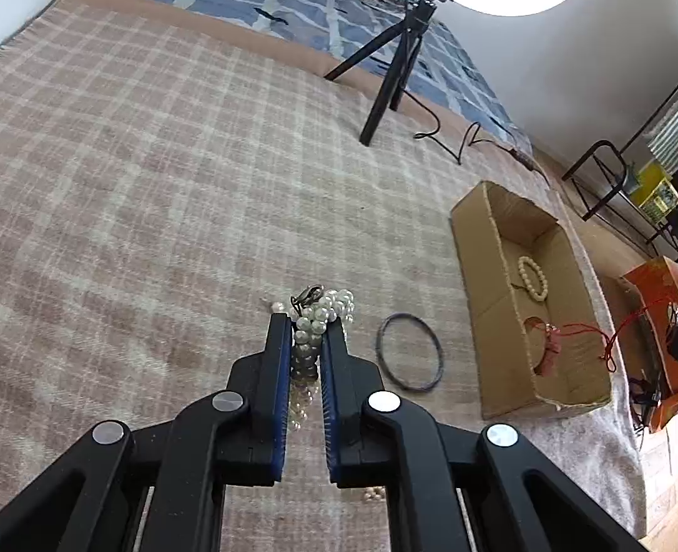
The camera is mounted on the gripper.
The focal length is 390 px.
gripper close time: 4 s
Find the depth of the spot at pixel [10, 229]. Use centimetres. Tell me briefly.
19.7 centimetres from the camera.
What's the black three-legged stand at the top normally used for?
Holding a camera or light steady
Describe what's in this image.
A black two-fingered gripper holds a string of pearly beads over a checked cloth, with a dark ring and an open cardboard box nearby and a tripod at the back.
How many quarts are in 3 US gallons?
There are 12 quarts in 3 US gallons.
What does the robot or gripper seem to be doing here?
Picking up beaded jewelry, probably to put in the box
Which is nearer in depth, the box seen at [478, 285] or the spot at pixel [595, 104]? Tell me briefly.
The box seen at [478, 285], by the look of it.
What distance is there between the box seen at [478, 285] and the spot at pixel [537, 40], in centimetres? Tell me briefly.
My estimate is 178.6 centimetres.
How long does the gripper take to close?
The gripper takes 4 s to close.
